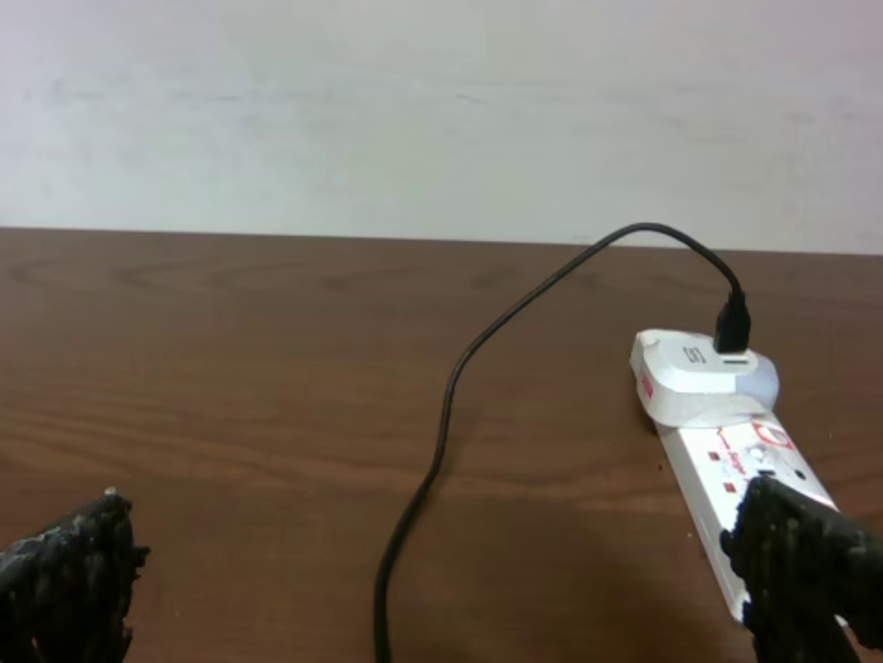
fingertip-to-socket near (x=738, y=452) distance: 0.27 metres.
